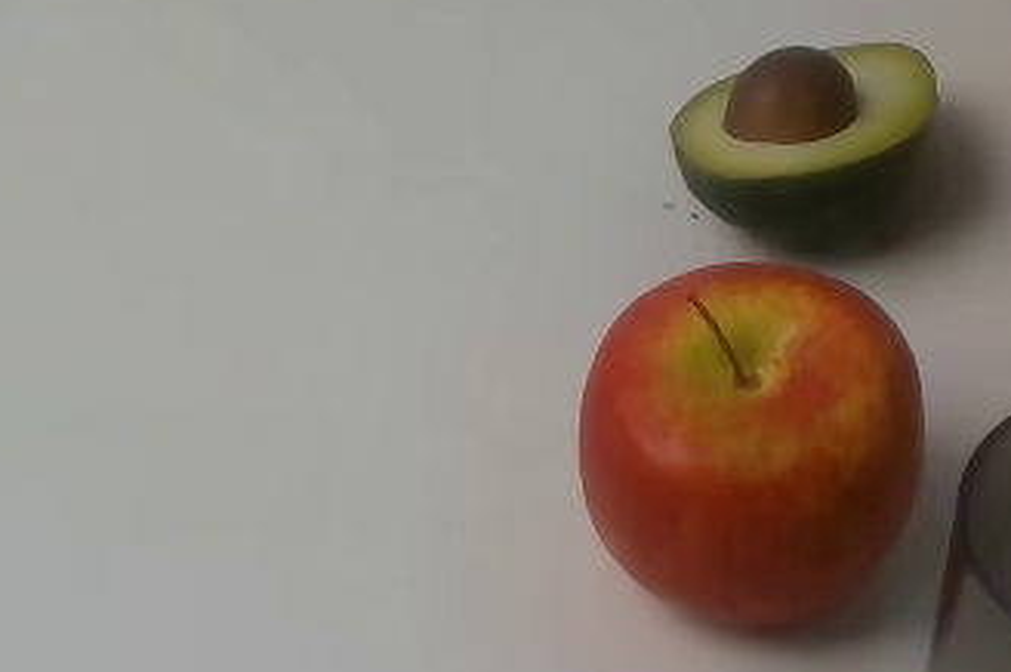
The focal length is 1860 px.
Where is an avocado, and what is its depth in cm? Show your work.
Pixel: (806, 127)
Edge pixels: (673, 146), (923, 146)
Span in pixels = 923 - 673 = 250 px
Actual span: about 6.6 cm
Distance from the camera = focal length * actual span / span in pixels = 1860 * 6.6 / 250 = 49.1 cm
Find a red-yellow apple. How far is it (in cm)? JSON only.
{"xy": [750, 445], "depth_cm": 39.9}
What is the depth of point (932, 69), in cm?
57.3
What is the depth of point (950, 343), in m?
0.503
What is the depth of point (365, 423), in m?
0.495
